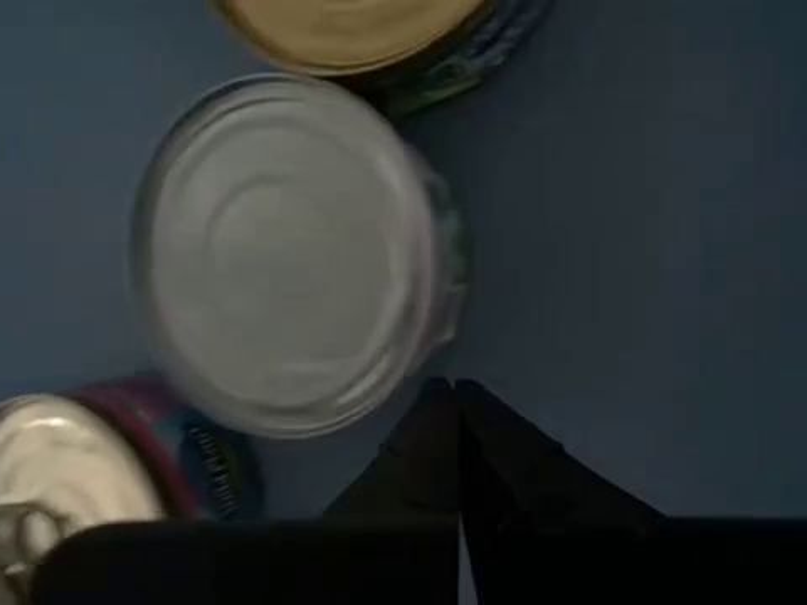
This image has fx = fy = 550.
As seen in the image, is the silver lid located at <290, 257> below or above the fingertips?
above
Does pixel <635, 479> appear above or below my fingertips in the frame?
below
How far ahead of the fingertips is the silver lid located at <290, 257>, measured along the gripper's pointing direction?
2.3 cm
